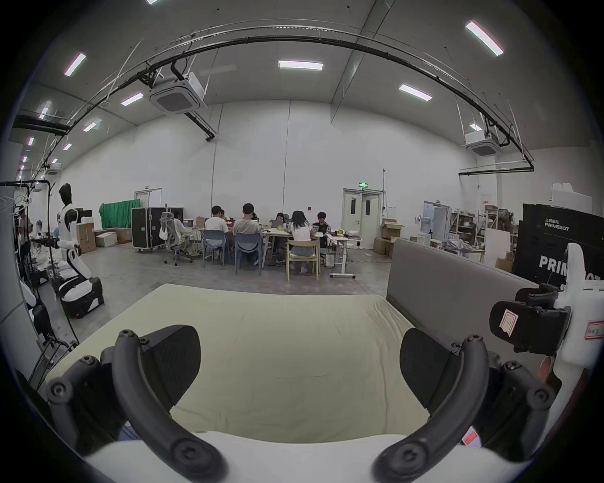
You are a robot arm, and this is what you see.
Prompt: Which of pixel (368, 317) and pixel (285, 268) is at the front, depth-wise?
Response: Pixel (368, 317).

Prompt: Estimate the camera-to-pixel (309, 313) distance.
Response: Around 1.14 meters.

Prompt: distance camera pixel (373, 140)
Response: Around 5.71 meters.

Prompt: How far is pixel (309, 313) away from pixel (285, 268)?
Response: Around 2.63 meters.

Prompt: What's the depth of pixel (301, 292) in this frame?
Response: Around 2.60 meters.

